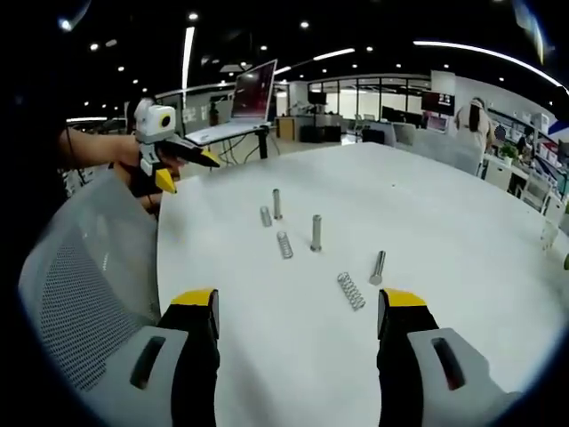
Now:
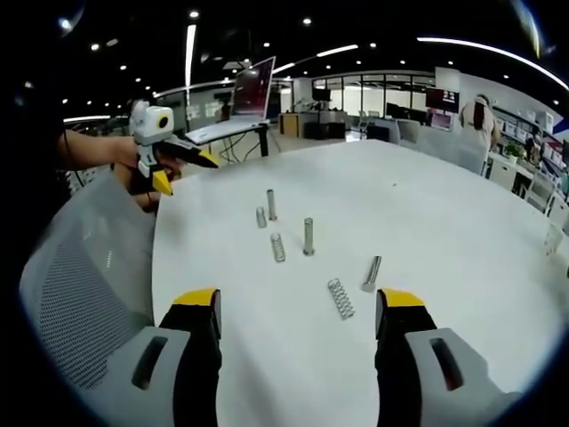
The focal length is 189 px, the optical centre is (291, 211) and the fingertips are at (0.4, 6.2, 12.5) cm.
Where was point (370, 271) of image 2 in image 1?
[376, 264]
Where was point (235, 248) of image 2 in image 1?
[241, 246]
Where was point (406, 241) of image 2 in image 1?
[407, 238]
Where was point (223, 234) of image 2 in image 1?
[228, 233]
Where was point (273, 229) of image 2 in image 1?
[279, 227]
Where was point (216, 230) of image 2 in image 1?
[221, 230]
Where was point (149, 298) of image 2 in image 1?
[155, 298]
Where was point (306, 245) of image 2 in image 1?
[313, 241]
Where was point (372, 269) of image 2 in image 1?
[377, 262]
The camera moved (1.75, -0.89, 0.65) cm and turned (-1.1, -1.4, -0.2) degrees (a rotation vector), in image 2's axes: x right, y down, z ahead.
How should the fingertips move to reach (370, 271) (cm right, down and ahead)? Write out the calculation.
In image 1: (376, 264)
Lens distortion: too large to triangulate
Depth ≈ 22.6 cm
Right of the camera ≈ 10.5 cm
Down from the camera ≈ 8.0 cm
From the fingertips = (right, down, depth) - fingertips = (10.5, 8.0, 22.6) - (0.4, 6.2, 12.5) = (10.1, 1.8, 10.1) cm
Is that point where the fingertips would close? no
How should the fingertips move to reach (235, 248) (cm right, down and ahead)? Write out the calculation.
In image 1: (241, 246)
Lens distortion: too large to triangulate
Depth ≈ 28.7 cm
Right of the camera ≈ -9.0 cm
Down from the camera ≈ 6.0 cm
From the fingertips = (right, down, depth) - fingertips = (-9.0, 6.0, 28.7) - (0.4, 6.2, 12.5) = (-9.4, -0.2, 16.2) cm
Is that point where the fingertips would close? no
